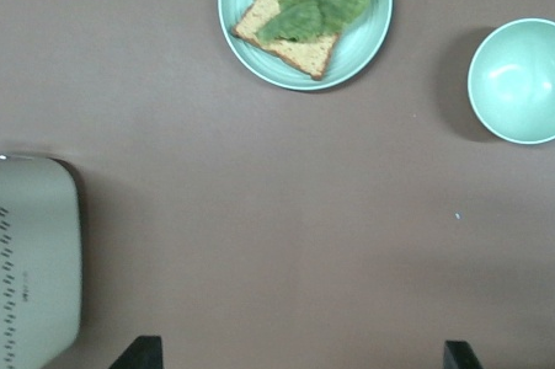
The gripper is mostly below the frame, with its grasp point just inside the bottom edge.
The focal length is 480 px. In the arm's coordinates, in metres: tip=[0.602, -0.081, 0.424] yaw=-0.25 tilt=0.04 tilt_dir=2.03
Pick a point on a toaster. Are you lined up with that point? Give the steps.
Toaster: at (7, 220)
Where the gripper would land: (334, 215)
Gap right in the image ≈ -0.316 m
Gap up in the image ≈ 0.017 m
Image right, in the arm's axes = (cos(yaw), sin(yaw)) = (cos(-0.25), sin(-0.25)) = (0.969, -0.247)
Image up, in the arm's axes = (-sin(yaw), cos(yaw)) = (0.247, 0.969)
Move = gap right × image right + gap up × image up = -0.316 × (0.969, -0.247) + 0.017 × (0.247, 0.969) = (-0.302, 0.095) m
Target = tip + move = (0.602, -0.081) + (-0.302, 0.095) = (0.300, 0.014) m
Distance to move = √((-0.302)² + 0.095²) = 0.317 m
Lined up (within 0.02 m)? 0.317 ≥ 0.02, so no
